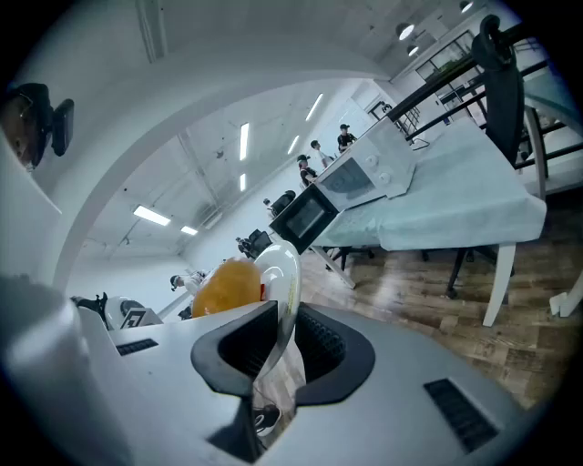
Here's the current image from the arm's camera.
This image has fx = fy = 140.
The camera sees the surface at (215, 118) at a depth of 2.287 meters.
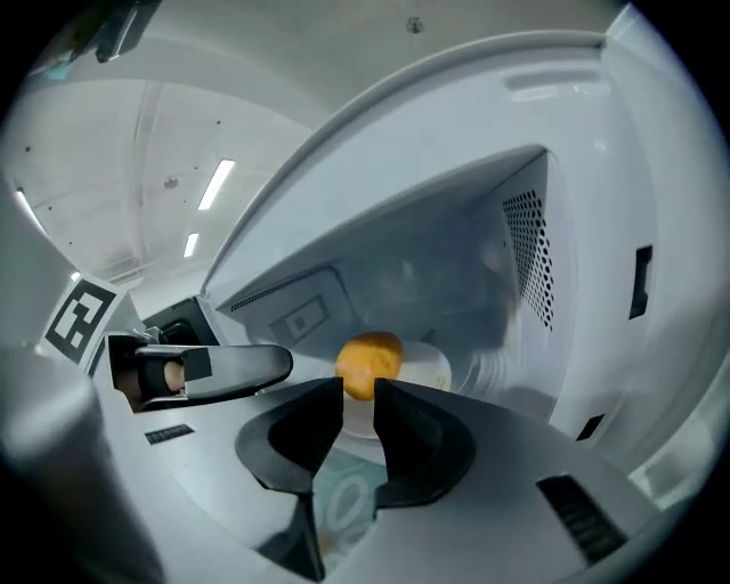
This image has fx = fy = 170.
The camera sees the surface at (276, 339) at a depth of 0.263 meters.
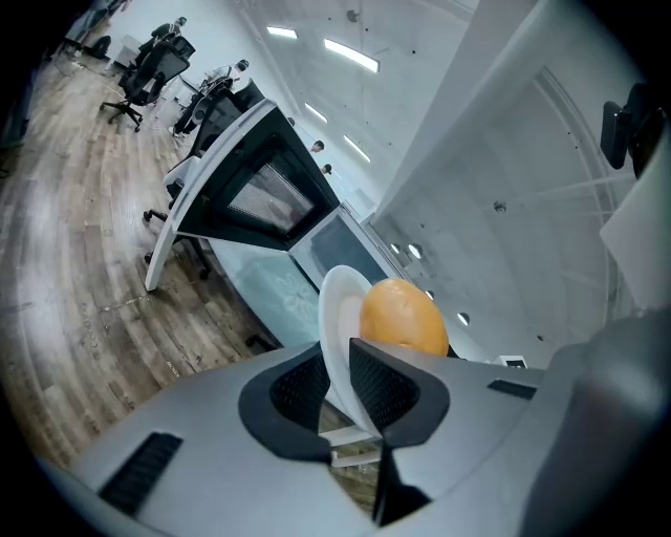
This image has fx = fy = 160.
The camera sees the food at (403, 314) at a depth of 0.118 meters.
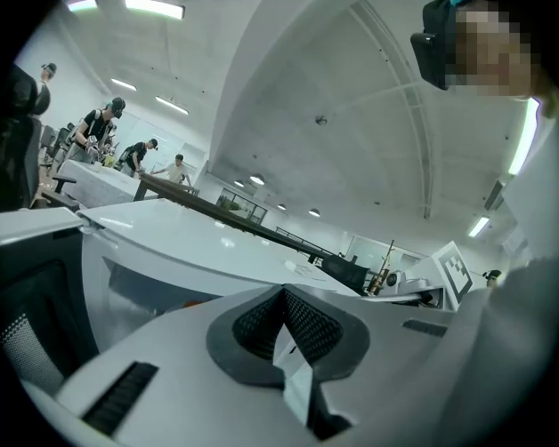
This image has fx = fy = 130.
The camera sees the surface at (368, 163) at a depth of 2.290 meters.
